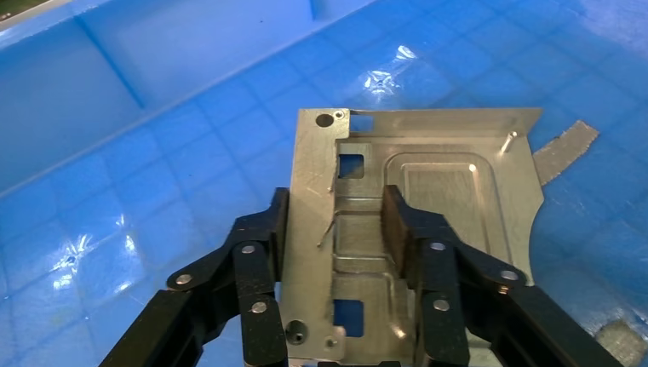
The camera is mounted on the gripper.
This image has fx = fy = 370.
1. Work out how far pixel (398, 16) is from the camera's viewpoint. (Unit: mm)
294 mm
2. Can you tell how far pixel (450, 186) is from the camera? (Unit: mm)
188 mm
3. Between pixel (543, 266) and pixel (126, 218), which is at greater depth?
pixel (126, 218)
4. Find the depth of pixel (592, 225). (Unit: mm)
187 mm
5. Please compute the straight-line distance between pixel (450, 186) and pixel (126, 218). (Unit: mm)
190 mm
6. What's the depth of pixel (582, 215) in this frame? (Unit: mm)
191 mm
